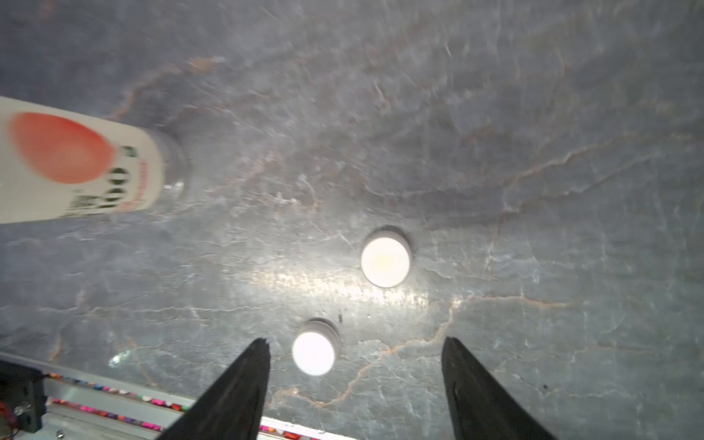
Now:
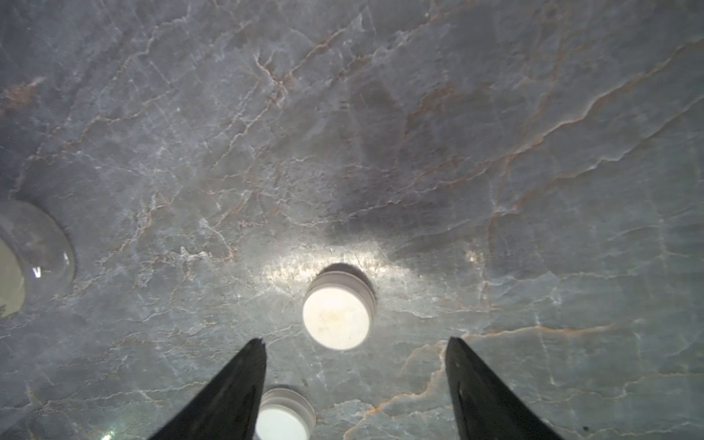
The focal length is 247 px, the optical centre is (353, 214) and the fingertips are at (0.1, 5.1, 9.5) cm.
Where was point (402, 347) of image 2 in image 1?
[423, 299]
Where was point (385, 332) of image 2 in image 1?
[414, 284]
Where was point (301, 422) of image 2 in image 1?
[333, 349]
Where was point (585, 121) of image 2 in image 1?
[564, 165]
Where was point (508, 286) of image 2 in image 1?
[506, 263]
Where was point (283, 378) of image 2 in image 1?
[324, 313]
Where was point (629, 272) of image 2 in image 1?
[582, 266]
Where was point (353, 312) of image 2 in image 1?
[399, 259]
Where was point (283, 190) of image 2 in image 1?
[369, 167]
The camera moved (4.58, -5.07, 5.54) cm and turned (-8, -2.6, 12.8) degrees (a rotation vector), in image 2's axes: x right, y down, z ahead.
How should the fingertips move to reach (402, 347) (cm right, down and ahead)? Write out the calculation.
Match in image 1: (423, 299)
Lens distortion: small
Corrected for the turn = (423, 299) rotated by (8, 2.6, -12.8) degrees = (446, 245)
Disparity in y = 245 - 347 = -102 px
Pixels from centre = 245 - 214 = 31 px
Depth = (focal length * move down - pixels from centre * move ahead) / disparity = (247 * (-5.07) - 31 * 5.54) / (-102) = (-1252.29 - 171.74) / (-102) = -1424.03 / (-102) = 14.0 cm
Right of the camera ≈ 2.7 cm
Down from the camera ≈ 7.1 cm
From the fingertips = (right, down, depth) - fingertips = (2.7, 7.1, 14.0) - (0.1, 5.1, 9.5) = (2.6, 2.0, 4.5) cm
Would closing now pinch that exact spot? no
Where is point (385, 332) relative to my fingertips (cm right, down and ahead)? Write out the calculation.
Match in image 1: (414, 284)
Lens distortion: small
Corrected for the turn = (414, 284) rotated by (8, 2.6, -12.8) degrees = (434, 233)
Disparity in y = 233 - 332 = -99 px
Pixels from centre = 233 - 214 = 19 px
Depth = (focal length * move down - pixels from centre * move ahead) / disparity = (247 * (-5.07) - 19 * 5.54) / (-99) = (-1252.29 - 105.26) / (-99) = -1357.55 / (-99) = 13.7 cm
Right of the camera ≈ 1.8 cm
Down from the camera ≈ 6.1 cm
From the fingertips = (right, down, depth) - fingertips = (1.8, 6.1, 13.7) - (0.1, 5.1, 9.5) = (1.7, 1.0, 4.2) cm
Would closing now pinch that exact spot? no
